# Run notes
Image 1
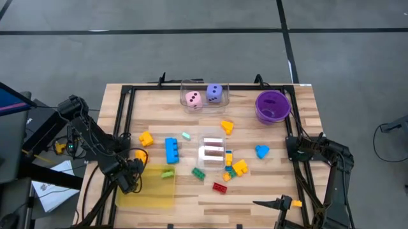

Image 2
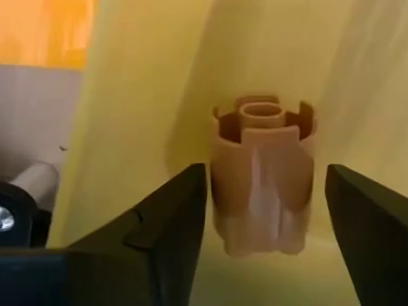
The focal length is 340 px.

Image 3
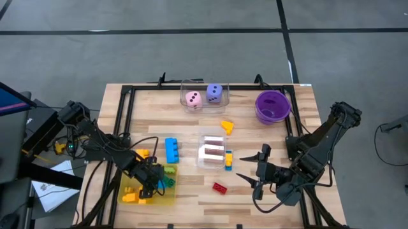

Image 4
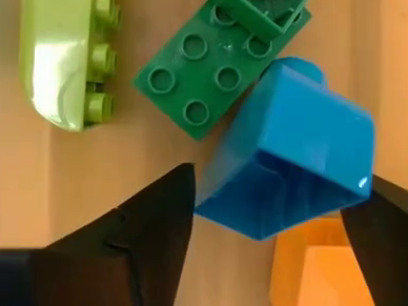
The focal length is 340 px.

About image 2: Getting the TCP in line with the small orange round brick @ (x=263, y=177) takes 0.3 cm left and 0.9 cm up.
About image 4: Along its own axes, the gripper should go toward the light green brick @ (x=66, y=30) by 6.3 cm left and 4.6 cm up.
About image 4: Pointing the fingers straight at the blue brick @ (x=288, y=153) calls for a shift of 0.2 cm right and 2.2 cm up.
